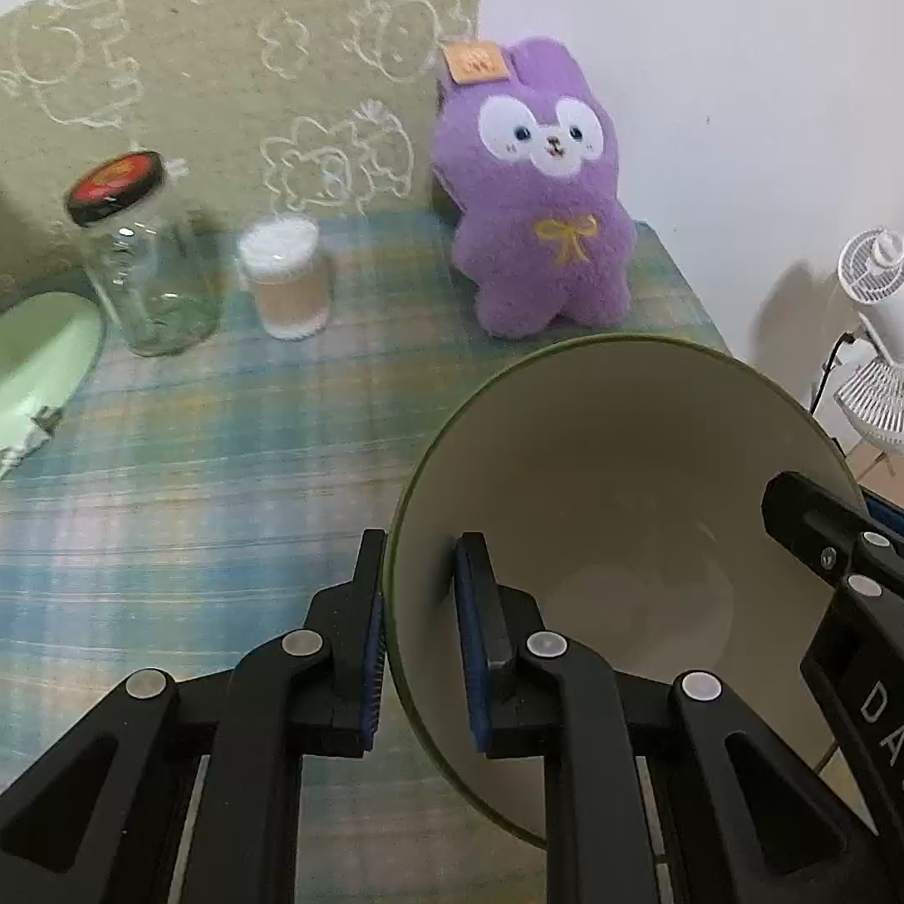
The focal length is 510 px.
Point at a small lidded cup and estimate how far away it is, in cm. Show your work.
Pixel: (286, 282)
Edge pixels: (250, 291), (329, 263)
Size in pixels = sqrt((329 - 250)^2 + (291 - 263)^2) = 84 px
Actual size ≈ 5.6 cm
Depth = focal length * actual size / size in pixels = 510 * 5.6 / 84 = 34.0 cm
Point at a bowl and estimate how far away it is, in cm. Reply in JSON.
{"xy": [622, 498], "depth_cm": 14.5}
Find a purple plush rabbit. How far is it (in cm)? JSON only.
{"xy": [539, 198], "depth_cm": 29.9}
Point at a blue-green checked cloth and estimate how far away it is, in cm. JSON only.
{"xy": [149, 498], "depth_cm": 28.4}
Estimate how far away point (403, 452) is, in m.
0.302
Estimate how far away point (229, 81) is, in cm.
31.1
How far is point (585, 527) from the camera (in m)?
0.145
